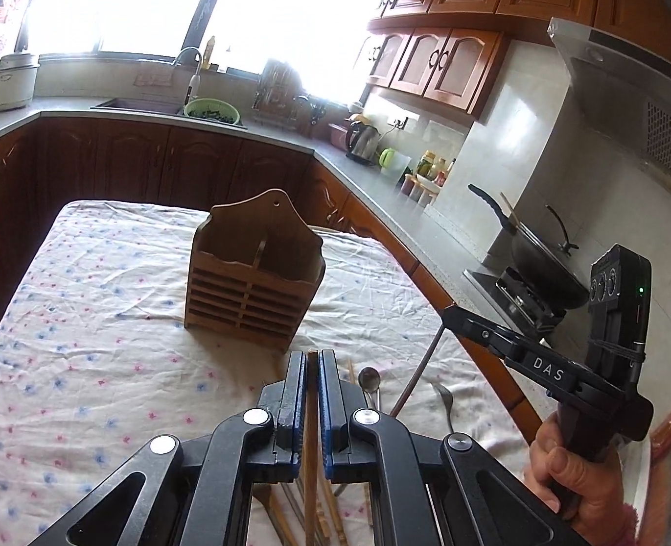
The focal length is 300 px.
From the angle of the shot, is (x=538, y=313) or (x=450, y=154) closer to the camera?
(x=538, y=313)

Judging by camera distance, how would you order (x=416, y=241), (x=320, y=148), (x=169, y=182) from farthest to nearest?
(x=320, y=148), (x=169, y=182), (x=416, y=241)

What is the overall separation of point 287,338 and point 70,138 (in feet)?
4.660

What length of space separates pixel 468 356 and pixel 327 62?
210.6 cm

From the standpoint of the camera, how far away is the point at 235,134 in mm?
1243

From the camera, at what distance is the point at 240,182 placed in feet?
4.585

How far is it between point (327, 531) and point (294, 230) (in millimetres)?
338

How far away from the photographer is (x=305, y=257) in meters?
0.374

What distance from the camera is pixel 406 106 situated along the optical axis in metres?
1.681

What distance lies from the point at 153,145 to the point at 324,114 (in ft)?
3.454

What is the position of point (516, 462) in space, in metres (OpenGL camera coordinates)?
(0.311, -0.308, -0.362)

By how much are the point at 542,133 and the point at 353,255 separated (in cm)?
78.1

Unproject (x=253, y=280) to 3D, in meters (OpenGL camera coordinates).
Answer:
(-0.089, -0.008, -0.322)

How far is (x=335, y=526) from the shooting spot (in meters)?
0.218

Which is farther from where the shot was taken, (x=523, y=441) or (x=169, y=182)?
(x=169, y=182)

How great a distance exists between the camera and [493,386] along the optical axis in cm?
55.7

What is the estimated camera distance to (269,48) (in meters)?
1.595

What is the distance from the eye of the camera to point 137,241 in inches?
17.12

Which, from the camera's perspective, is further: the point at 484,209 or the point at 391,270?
the point at 484,209

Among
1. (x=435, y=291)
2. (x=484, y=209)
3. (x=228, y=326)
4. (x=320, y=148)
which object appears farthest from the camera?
(x=320, y=148)

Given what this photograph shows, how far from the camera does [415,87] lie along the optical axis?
1.214 m

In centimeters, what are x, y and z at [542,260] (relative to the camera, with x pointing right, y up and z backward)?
(53.1, 3.4, -64.2)

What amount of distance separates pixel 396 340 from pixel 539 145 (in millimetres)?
830
